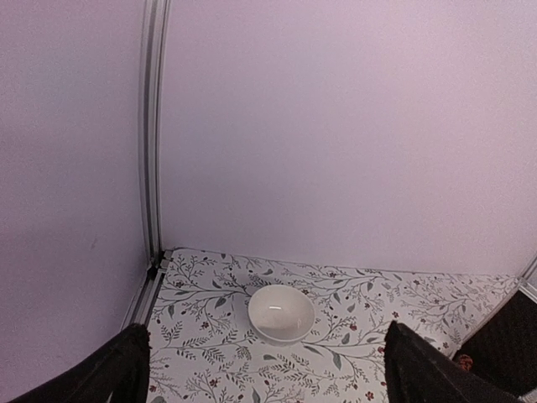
Q: Estimate how far from the lens the bowl is.
A: 0.491 meters
Q: gripper aperture needed for the bowl?
A: 0.116 meters
